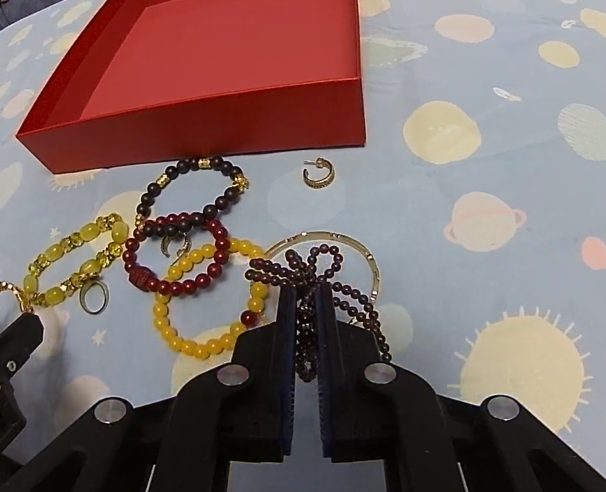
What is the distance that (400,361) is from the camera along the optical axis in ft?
0.54

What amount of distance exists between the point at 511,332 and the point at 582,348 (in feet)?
0.12

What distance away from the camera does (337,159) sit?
0.22 metres

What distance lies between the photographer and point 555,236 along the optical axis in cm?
17.3

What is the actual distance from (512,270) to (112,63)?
366 millimetres

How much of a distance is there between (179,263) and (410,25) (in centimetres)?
24.1

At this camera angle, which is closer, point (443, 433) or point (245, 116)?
point (443, 433)

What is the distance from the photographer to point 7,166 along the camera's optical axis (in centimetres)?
28.4

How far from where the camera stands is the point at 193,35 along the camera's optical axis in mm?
308

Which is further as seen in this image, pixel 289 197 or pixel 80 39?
pixel 80 39

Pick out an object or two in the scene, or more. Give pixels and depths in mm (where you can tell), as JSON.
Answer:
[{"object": "small earring", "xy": [316, 173], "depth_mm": 217}, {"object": "empty red box", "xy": [202, 128], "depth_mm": 210}, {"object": "dark purple bead strand", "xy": [304, 274]}, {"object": "silver bangle", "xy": [371, 266]}]

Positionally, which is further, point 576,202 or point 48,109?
point 48,109

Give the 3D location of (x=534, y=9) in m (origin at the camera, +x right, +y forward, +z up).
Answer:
(0.204, 0.254, 0.199)

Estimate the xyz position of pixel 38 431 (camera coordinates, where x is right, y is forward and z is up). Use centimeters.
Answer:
(-15.1, 17.3, -11.3)

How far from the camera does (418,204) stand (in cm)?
19.7

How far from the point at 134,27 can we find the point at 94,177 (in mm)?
204

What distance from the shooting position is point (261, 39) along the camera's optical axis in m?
0.28

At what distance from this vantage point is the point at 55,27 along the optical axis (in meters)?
0.41
